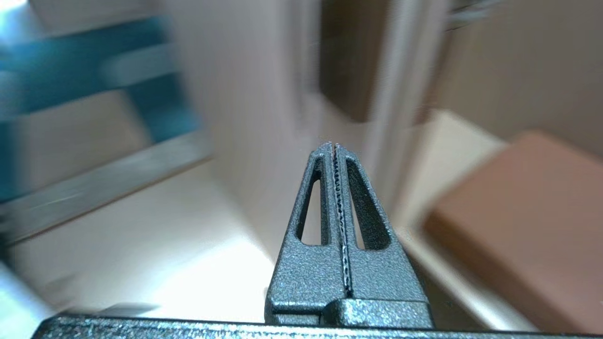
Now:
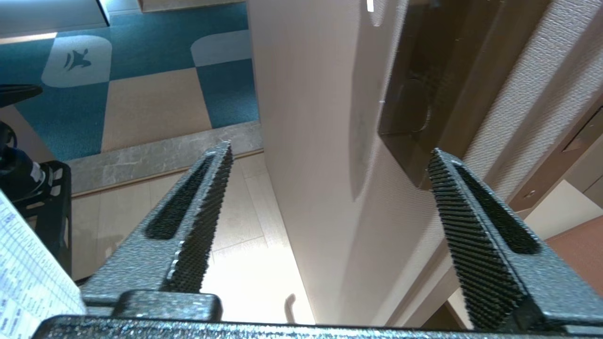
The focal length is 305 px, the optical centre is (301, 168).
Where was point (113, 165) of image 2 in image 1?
[47, 204]
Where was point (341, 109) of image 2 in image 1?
[278, 88]
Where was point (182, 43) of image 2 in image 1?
[97, 65]
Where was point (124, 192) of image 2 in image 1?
[67, 229]
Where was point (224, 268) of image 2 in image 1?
[194, 278]
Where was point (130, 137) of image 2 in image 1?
[60, 171]
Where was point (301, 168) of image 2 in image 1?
[252, 157]
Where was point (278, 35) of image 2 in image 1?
[206, 38]
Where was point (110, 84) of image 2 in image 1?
[24, 120]
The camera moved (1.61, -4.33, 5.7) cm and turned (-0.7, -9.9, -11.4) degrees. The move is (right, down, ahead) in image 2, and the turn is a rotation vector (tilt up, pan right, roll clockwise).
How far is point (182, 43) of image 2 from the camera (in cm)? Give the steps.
In image 1: (97, 65)
Lens distortion: small
Without the rotation = (97, 65) rotated by (0.7, 9.9, 11.4) degrees = (187, 40)
Shift in x = 187 − 182 = 5 px, too small to triangulate
Depth ≈ 230.7 cm
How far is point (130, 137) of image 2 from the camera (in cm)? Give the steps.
In image 1: (60, 171)
Lens distortion: small
Without the rotation = (60, 171) rotated by (0.7, 9.9, 11.4) degrees = (139, 129)
Shift in x = 139 − 130 = 9 px, too small to triangulate
Depth ≈ 156.6 cm
